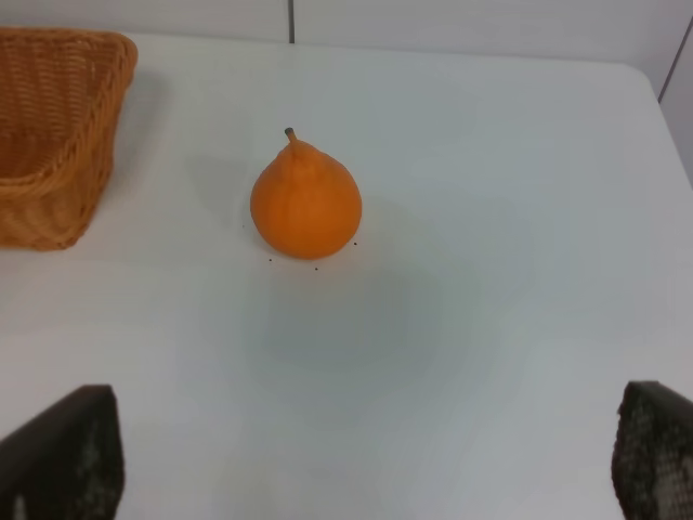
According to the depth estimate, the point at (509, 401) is 42 cm from the camera.
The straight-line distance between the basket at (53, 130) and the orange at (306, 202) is 27 cm.
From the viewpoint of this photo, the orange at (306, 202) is 45 cm away.
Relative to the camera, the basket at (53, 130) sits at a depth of 58 cm.
